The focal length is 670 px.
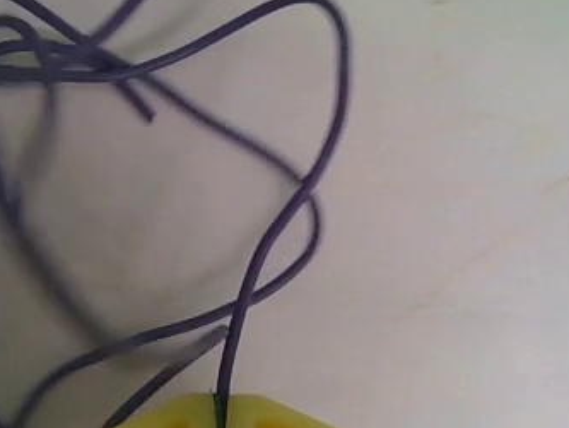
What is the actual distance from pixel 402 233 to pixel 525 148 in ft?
0.109

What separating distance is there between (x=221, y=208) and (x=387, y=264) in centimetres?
3.3

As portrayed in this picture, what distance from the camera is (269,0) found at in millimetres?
115

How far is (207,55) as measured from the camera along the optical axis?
0.361 ft

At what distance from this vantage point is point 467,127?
0.434 ft

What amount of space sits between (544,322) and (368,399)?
4.2 cm

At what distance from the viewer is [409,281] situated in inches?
5.00

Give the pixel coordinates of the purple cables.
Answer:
[58,76]

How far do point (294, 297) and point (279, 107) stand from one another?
33mm

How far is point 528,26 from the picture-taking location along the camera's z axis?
13.8 cm

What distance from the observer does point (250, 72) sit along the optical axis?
11.3 centimetres

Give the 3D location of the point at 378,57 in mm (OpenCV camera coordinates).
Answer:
(17, -29, 124)

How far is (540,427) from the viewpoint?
0.461ft

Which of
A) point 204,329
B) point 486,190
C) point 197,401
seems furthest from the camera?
point 486,190

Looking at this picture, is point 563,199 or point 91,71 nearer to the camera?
point 91,71

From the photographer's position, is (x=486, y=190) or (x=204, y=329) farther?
(x=486, y=190)

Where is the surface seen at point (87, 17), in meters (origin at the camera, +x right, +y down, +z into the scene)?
(-0.031, -0.031, 0.102)

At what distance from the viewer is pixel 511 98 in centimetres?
13.7
